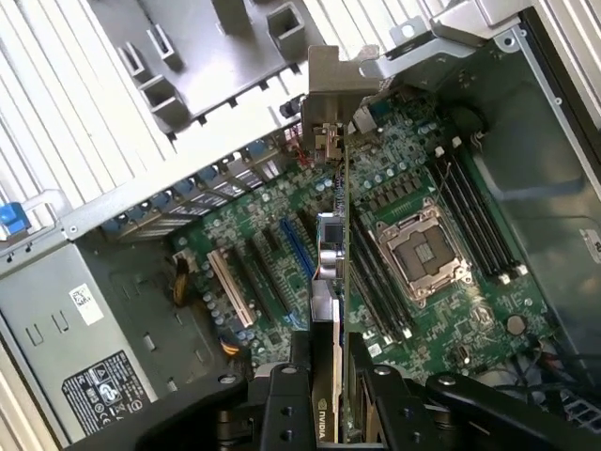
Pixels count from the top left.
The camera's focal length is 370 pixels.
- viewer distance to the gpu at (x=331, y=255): 159 mm
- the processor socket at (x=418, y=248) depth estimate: 388 mm
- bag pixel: Not in frame
